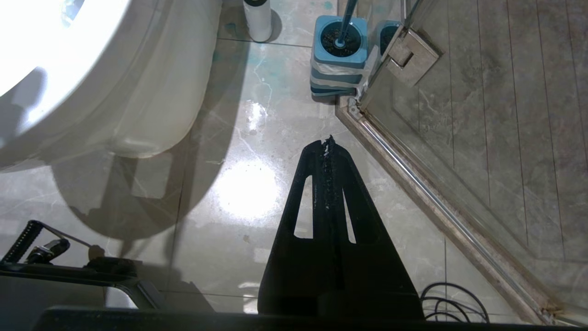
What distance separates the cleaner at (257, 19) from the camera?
64.9 centimeters
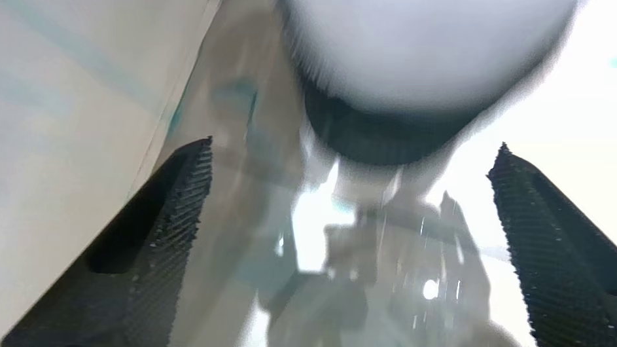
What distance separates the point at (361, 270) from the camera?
22.4 centimeters
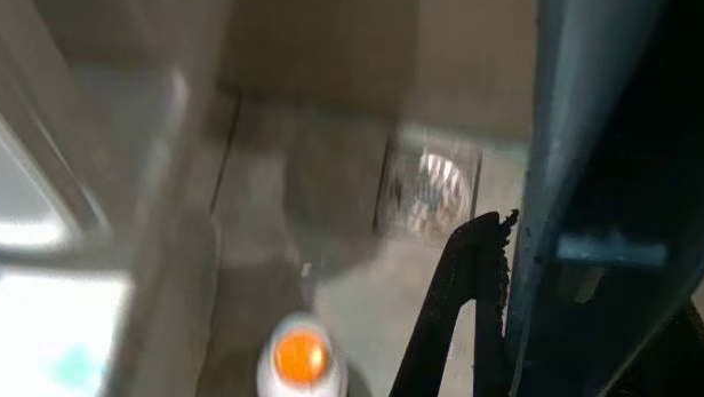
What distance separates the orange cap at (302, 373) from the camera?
47.2 centimeters
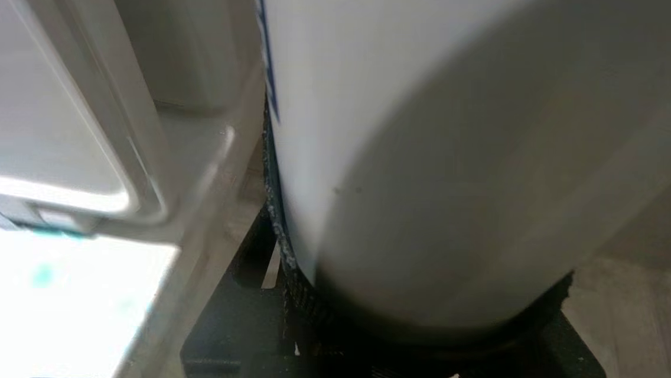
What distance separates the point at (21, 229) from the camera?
22.7 centimeters
